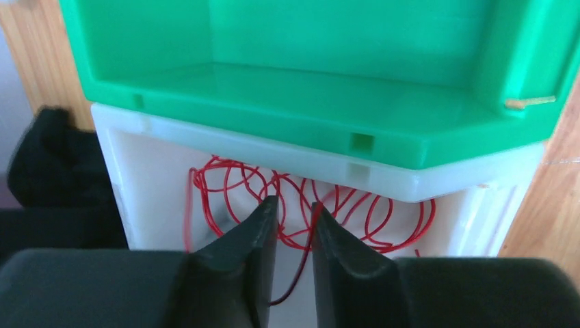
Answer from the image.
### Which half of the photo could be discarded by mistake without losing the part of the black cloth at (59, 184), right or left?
Right.

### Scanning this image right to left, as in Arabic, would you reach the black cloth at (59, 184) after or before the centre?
After.

